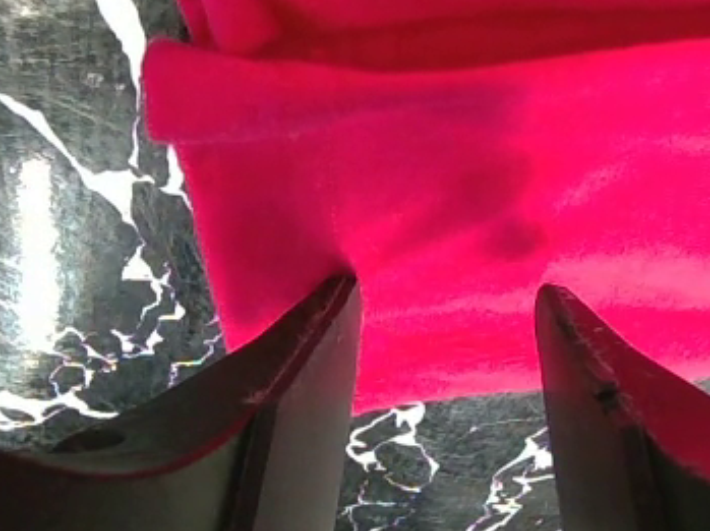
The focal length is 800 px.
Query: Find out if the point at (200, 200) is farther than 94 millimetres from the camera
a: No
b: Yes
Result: b: Yes
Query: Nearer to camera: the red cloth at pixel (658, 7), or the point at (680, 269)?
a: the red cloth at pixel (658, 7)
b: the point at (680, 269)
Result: a: the red cloth at pixel (658, 7)
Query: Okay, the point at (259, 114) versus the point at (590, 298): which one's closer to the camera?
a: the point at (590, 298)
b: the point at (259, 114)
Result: b: the point at (259, 114)
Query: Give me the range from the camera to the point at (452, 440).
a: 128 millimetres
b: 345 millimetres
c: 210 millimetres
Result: c: 210 millimetres
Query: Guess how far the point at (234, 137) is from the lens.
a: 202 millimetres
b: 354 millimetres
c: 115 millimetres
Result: c: 115 millimetres
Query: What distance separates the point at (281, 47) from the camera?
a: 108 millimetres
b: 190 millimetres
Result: a: 108 millimetres
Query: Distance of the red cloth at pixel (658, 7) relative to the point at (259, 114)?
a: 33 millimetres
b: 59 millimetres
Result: b: 59 millimetres
